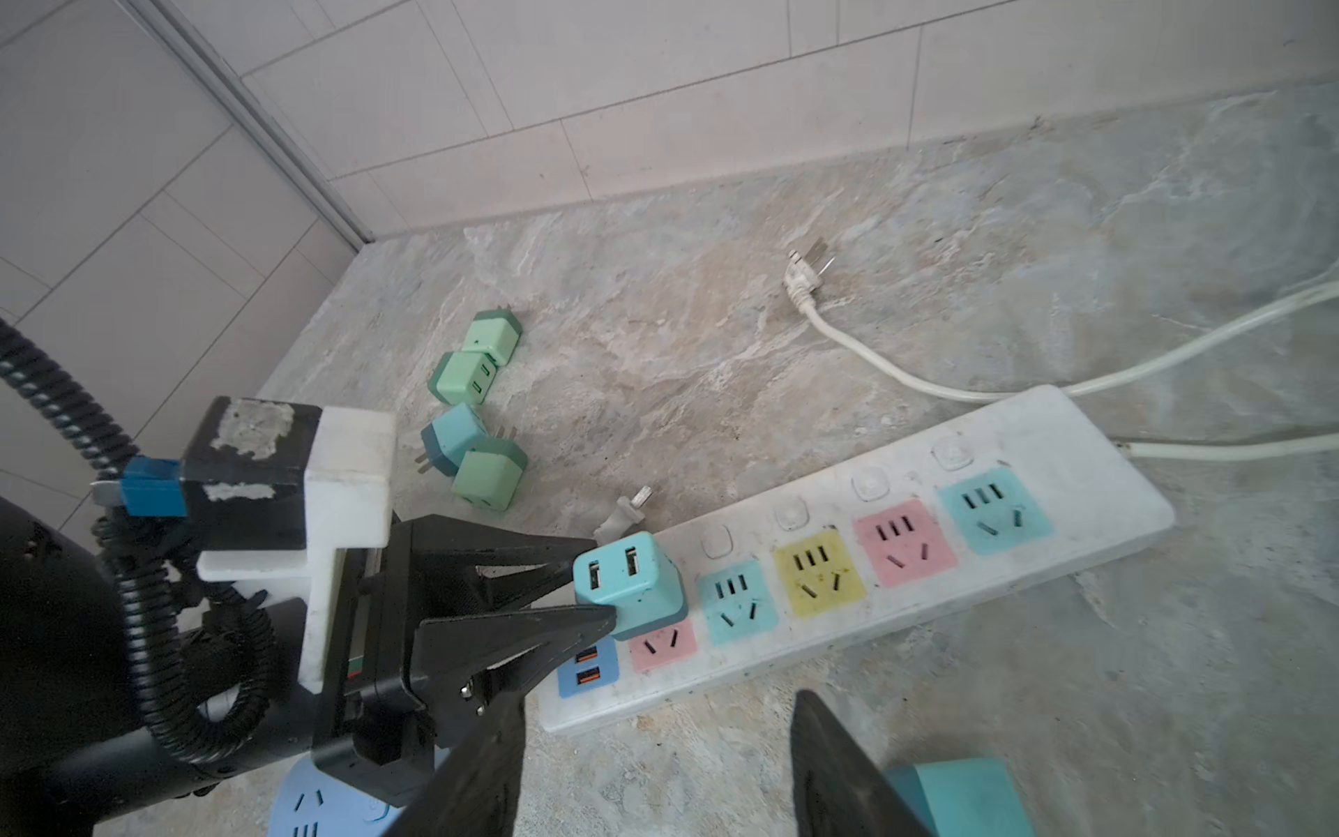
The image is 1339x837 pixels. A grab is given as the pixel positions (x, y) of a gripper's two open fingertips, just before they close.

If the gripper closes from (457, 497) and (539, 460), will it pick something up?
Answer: Yes

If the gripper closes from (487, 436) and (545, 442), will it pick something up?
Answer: No

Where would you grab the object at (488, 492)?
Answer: [[487, 529], [530, 437]]

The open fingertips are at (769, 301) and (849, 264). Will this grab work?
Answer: Yes

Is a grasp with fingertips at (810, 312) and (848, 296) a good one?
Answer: No

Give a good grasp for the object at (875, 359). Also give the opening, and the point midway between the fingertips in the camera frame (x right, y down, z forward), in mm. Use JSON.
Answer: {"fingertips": [[802, 343], [840, 326]], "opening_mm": 29, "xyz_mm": [126, -74, 342]}

